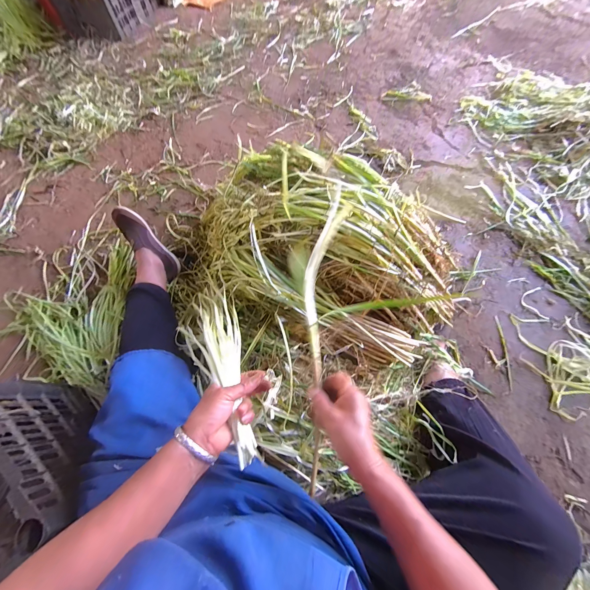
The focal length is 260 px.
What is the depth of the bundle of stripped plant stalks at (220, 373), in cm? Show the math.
Edge pixels: (198, 303), (259, 457)
Real size: about 31.3 cm
Size in pixels = sqrt((259 - 198)^2 + (457 - 303)^2) = 166 px
Depth = focal length * real size / size in pixels = 260 * 31.3 / 166 = 49.0 cm
